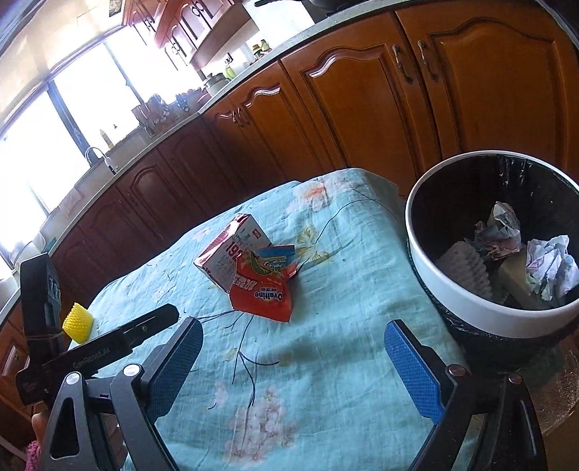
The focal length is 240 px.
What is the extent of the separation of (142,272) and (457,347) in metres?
0.577

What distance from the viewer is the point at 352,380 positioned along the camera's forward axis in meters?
0.128

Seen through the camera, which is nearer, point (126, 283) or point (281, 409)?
point (281, 409)

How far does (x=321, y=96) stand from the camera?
716mm

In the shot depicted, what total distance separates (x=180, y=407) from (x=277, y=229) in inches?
9.60

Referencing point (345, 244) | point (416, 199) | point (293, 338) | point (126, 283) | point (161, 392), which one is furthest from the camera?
point (126, 283)

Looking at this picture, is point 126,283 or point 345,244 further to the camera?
point 126,283

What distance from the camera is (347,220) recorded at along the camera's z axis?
250mm

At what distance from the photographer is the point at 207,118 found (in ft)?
4.470

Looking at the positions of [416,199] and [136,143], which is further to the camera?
[136,143]

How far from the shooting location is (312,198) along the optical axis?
12.97 inches

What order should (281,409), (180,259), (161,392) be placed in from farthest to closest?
1. (180,259)
2. (281,409)
3. (161,392)

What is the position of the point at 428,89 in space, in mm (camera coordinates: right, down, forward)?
(350, -384, 452)

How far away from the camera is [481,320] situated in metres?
0.105

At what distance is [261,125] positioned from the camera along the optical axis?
3.505ft

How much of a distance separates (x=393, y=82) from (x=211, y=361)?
718 millimetres

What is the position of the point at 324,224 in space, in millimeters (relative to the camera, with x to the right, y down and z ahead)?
(39, -12, 269)

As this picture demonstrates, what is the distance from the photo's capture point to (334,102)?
70.3 centimetres

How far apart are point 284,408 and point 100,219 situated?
1606mm

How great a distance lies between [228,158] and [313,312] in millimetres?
1583

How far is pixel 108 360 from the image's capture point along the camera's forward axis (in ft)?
0.377

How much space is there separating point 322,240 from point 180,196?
1451 millimetres

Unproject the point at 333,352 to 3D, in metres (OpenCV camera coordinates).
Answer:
(0.031, 0.081, 0.151)
